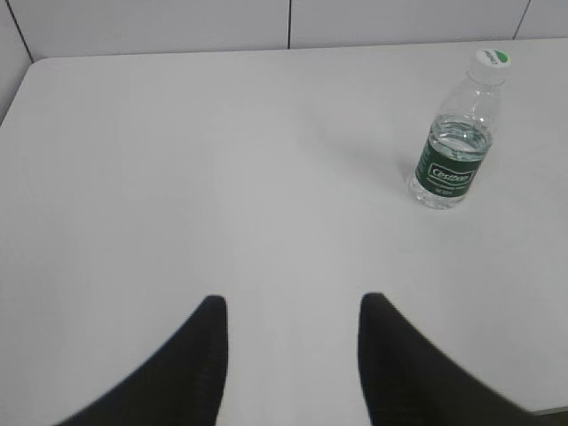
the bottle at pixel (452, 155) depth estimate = 43.3 cm
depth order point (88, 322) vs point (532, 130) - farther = Point (532, 130)
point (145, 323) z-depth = 39.0 cm
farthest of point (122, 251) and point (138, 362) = Point (122, 251)
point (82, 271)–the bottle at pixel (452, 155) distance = 37.8 cm
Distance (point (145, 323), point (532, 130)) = 53.8 cm
